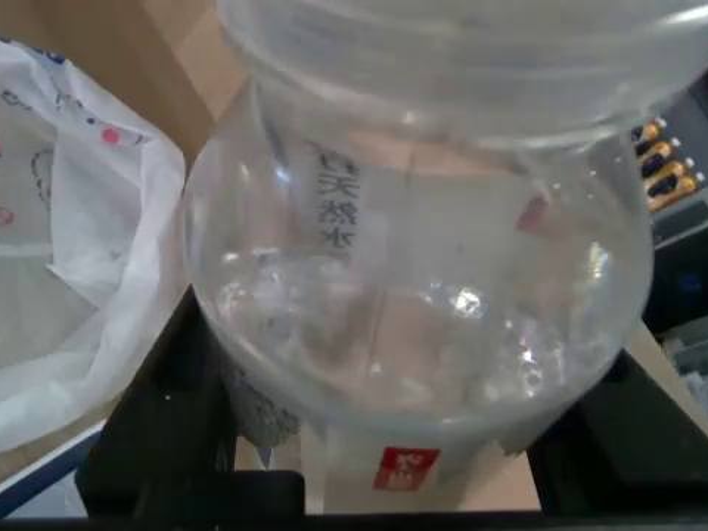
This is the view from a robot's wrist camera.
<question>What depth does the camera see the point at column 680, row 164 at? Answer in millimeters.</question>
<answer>1761 millimeters or so.</answer>
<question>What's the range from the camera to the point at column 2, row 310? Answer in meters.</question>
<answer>About 0.29 meters from the camera.</answer>
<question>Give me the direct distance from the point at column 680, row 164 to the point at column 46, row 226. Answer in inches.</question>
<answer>I get 79 inches.</answer>
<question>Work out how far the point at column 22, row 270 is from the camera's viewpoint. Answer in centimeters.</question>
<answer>Estimated at 31 centimeters.</answer>
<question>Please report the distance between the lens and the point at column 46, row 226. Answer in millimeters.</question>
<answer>Around 340 millimeters.</answer>
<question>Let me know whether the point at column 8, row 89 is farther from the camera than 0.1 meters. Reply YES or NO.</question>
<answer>YES</answer>
